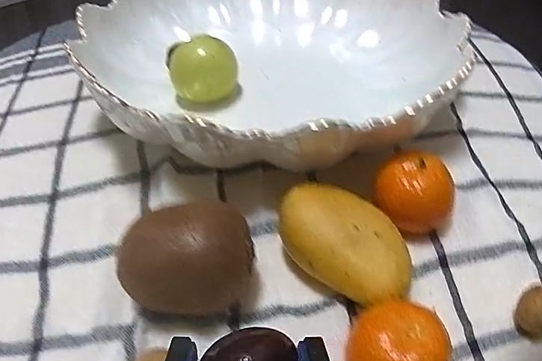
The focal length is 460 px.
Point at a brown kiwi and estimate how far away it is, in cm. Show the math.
Pixel: (186, 257)
Endpoints: (116, 257), (253, 257)
Size in the image = 253 − 116 = 137 px
True size ≈ 6.1 cm
Depth = focal length × true size ÷ size in the image = 460 × 6.1 ÷ 137 = 20.5 cm
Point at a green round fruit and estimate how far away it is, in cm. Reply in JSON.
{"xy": [203, 69], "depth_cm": 29.3}
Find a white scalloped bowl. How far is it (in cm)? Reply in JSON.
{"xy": [348, 58], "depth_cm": 35.8}
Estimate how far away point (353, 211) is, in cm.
21.9
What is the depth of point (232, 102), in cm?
31.9
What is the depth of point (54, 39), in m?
0.425
